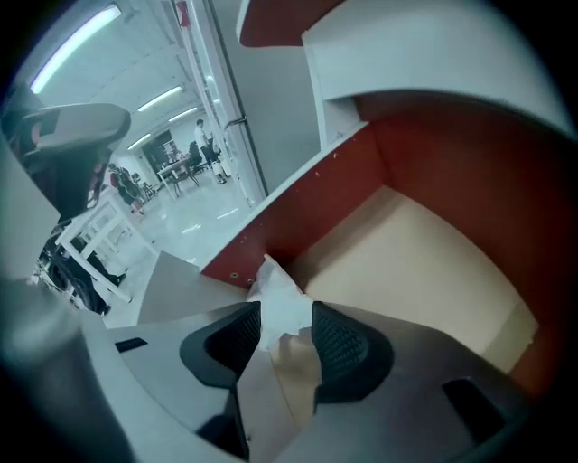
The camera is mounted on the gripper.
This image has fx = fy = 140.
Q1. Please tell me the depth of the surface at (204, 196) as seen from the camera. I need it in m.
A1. about 2.016 meters

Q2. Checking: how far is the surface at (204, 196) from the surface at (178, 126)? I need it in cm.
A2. about 293.6 centimeters

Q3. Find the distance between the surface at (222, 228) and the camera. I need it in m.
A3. about 1.238 meters

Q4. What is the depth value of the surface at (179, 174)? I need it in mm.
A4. about 2402 millimeters

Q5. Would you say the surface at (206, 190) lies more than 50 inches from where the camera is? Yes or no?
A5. yes

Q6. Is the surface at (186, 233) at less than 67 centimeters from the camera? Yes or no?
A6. no

